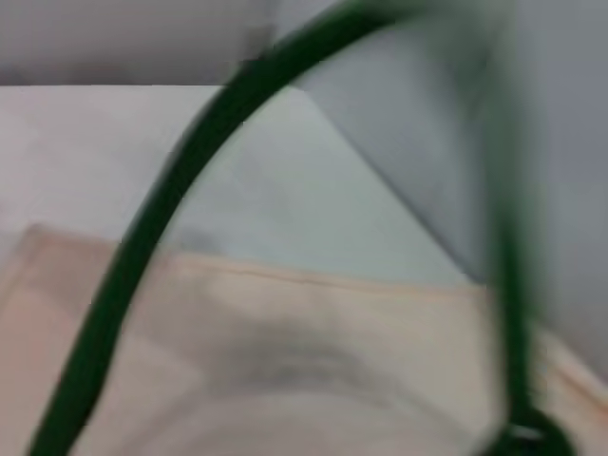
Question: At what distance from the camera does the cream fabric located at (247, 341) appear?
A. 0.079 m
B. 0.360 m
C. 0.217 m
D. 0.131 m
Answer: B

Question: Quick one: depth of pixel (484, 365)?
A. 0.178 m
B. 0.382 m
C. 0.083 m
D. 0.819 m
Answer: B

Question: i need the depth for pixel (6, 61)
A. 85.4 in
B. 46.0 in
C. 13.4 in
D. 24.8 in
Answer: D

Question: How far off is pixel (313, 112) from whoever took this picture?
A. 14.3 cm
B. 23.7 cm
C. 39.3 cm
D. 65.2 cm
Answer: D

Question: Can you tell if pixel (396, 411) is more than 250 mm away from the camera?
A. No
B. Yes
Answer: B

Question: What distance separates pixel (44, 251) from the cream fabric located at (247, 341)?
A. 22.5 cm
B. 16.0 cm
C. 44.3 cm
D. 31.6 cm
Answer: B

